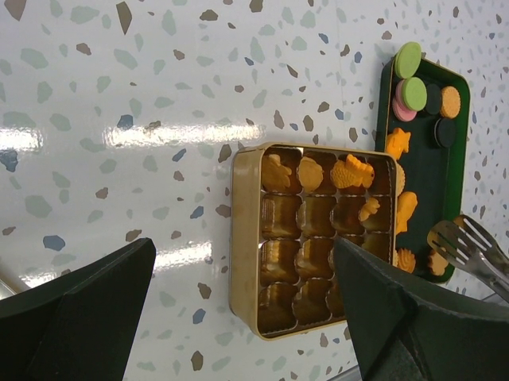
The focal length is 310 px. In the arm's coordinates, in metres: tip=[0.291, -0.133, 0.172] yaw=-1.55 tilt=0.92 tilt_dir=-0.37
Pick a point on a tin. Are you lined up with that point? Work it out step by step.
Tin: at (246, 238)
Spot straight below the gripper: (172, 217)
Error right in the image ≈ 0.059 m
Error up in the image ≈ -0.018 m
Image right, in the arm's axes = (cos(yaw), sin(yaw)) = (cos(-1.55), sin(-1.55)) = (0.021, -1.000)
Image up, in the arm's axes = (-sin(yaw), cos(yaw)) = (1.000, 0.021)
Move = error right * image right + error up * image up = 0.059 * (0.021, -1.000) + (-0.018) * (1.000, 0.021) = (-0.017, -0.059) m
New position = tip + move = (0.291, -0.133) + (-0.017, -0.059) = (0.274, -0.192) m
Length of the move = sqrt((-0.017)^2 + (-0.059)^2) = 0.061 m
Lined up (within 0.02 m)? 0.061 >= 0.02, so no
